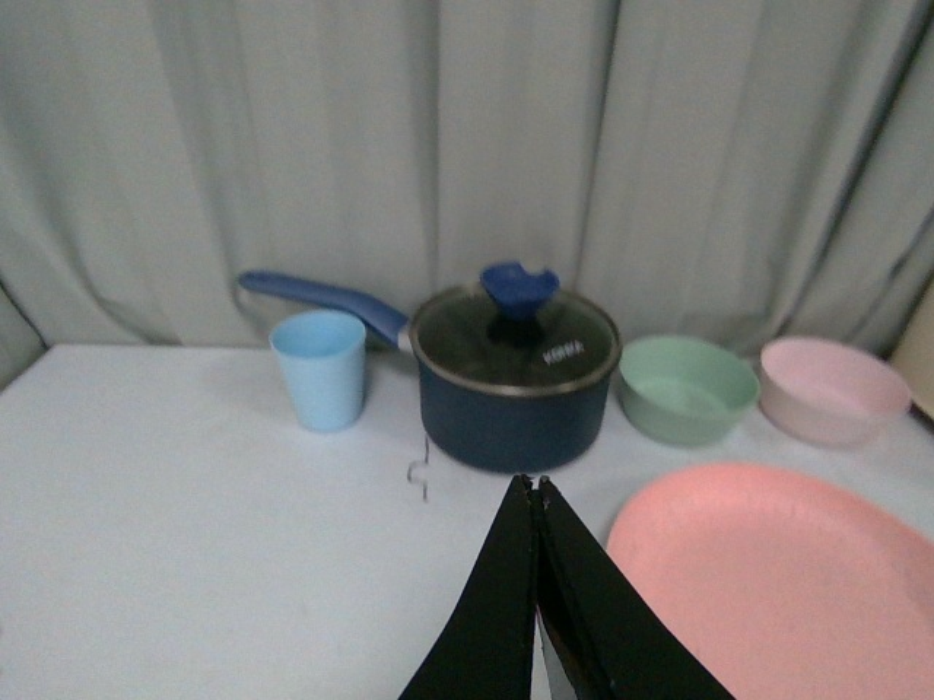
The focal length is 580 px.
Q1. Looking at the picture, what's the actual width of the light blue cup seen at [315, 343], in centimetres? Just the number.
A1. 6.6

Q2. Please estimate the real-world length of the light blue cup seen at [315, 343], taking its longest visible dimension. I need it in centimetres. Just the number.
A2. 10.4

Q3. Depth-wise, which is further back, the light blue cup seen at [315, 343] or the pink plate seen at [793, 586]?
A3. light blue cup

